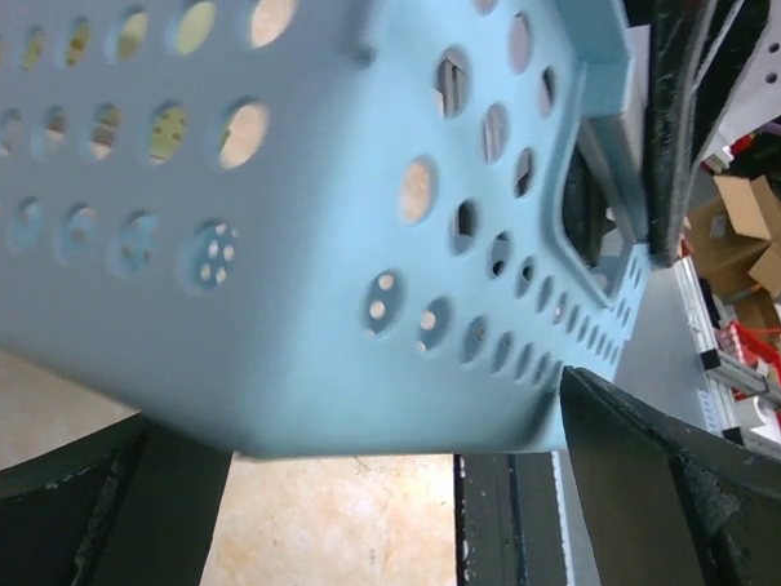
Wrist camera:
### The gripper needs to line up with the blue basket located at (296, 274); what side-to-side move does that take?
Left by 0.012 m.

